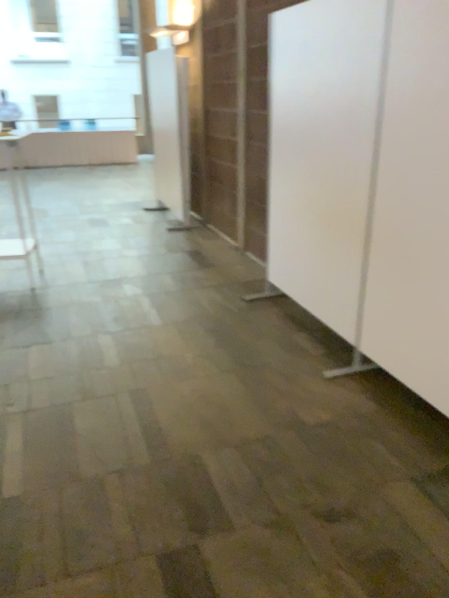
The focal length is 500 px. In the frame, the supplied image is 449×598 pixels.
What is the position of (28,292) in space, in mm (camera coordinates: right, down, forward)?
(-1580, -42, 4035)

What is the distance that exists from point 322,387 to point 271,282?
1358 millimetres

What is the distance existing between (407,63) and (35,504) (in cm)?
235

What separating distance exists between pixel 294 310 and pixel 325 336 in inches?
17.2

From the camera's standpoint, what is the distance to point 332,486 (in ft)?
6.65

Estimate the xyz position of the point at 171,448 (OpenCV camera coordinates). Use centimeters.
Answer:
(-24, 68, 225)

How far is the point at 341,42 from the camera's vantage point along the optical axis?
256 cm

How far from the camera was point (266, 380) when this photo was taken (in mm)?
2783

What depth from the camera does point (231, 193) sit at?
499cm

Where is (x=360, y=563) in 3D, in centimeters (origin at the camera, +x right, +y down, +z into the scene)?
(45, 89, 169)

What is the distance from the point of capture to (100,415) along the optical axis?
2.49 m

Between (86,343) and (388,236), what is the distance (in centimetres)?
195

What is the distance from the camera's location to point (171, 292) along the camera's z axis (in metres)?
4.04

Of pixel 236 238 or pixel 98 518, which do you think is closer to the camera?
pixel 98 518

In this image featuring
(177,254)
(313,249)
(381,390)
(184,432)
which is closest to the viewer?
(184,432)

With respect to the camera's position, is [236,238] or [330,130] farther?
[236,238]

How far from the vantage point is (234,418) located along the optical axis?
2463mm

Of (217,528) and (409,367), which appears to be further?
(409,367)

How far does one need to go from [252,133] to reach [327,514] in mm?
3388

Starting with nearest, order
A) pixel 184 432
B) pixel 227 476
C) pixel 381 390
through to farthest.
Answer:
pixel 227 476 < pixel 184 432 < pixel 381 390

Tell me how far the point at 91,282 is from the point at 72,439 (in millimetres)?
2122

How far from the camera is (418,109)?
6.89 ft

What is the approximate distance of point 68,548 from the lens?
1.76 m
